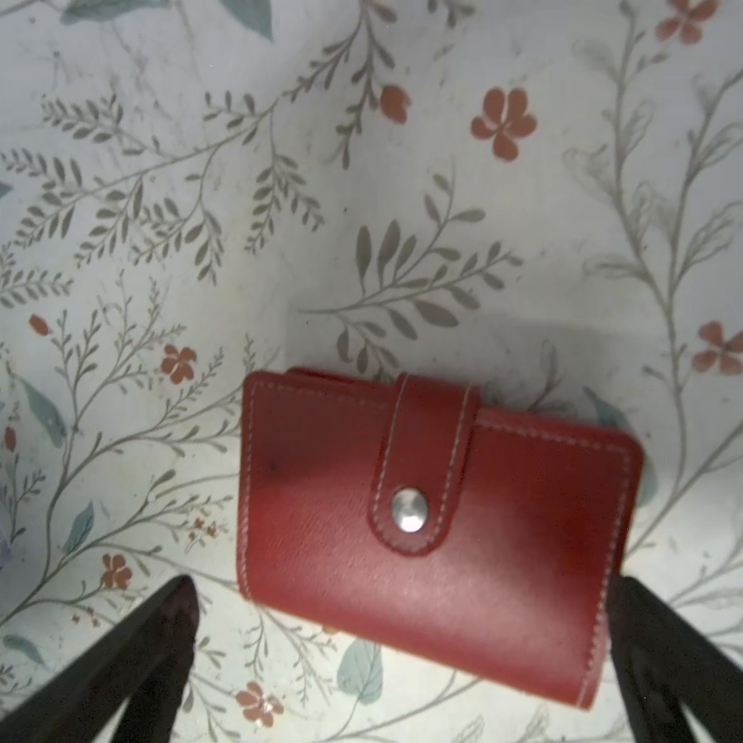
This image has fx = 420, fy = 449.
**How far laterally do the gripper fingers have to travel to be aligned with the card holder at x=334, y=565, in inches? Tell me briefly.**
Probably 0.7in left.

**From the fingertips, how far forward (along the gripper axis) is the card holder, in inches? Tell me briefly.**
Roughly 0.7in.

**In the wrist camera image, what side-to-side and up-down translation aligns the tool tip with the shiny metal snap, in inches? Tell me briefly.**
Jog 0.1in right and 0.4in up.

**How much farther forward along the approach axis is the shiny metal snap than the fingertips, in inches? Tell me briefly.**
About 0.6in along the axis.

